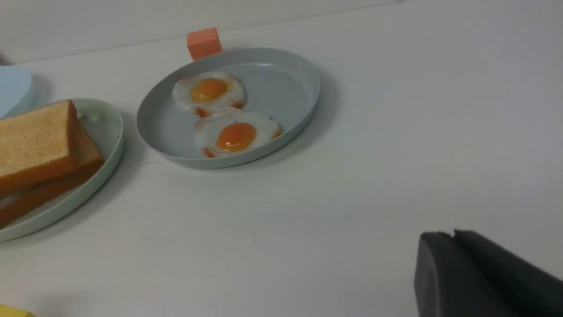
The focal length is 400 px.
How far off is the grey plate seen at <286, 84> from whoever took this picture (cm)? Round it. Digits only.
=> 42
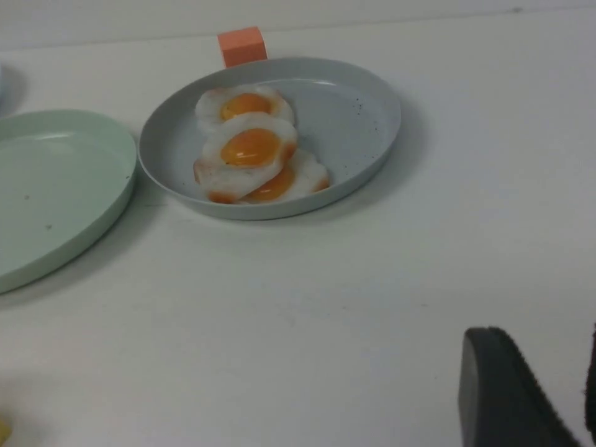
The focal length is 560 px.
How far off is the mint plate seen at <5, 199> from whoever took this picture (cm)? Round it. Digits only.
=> 40
